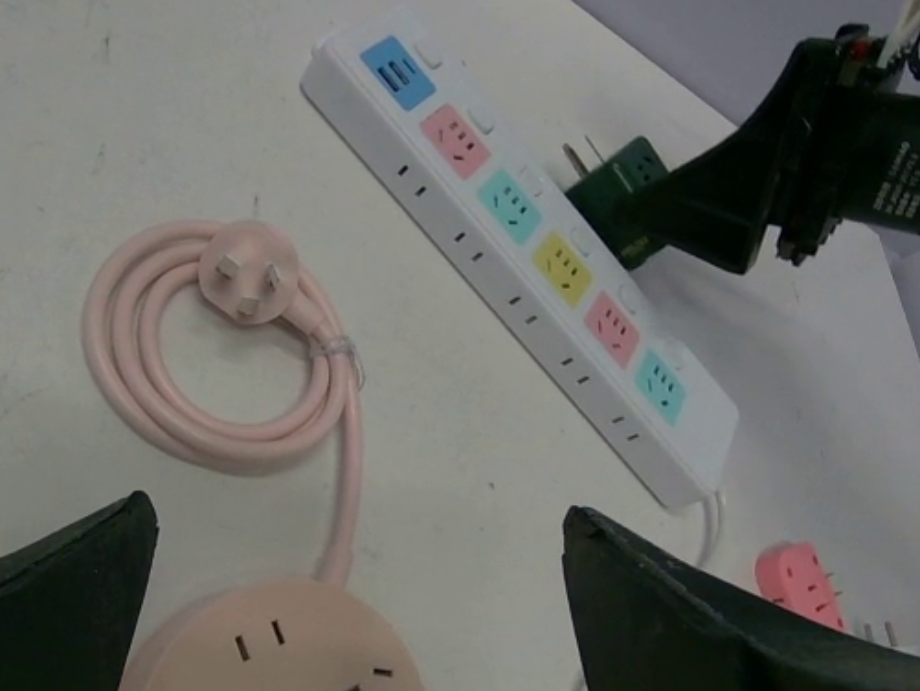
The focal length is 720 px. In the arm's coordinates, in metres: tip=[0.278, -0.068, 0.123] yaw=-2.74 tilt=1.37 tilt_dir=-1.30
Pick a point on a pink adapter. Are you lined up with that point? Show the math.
Pink adapter: at (788, 574)
Going straight down, the gripper lands at: (178, 608)
Error right in the picture ≈ 0.360 m
Error up in the picture ≈ 0.064 m
Picture right, in the arm's axes = (cos(yaw), sin(yaw)) = (cos(-2.74), sin(-2.74)) = (-0.920, -0.391)
Picture up, in the arm's axes = (-sin(yaw), cos(yaw)) = (0.391, -0.920)
Move = error right × picture right + error up × picture up = 0.360 × (-0.920, -0.391) + 0.064 × (0.391, -0.920) = (-0.306, -0.200) m
New position = tip + move = (0.278, -0.068) + (-0.306, -0.200) = (-0.028, -0.268) m
Distance to move = √((-0.306)² + (-0.200)²) = 0.366 m
Lined up (within 0.02 m)? 0.366 ≥ 0.02, so no
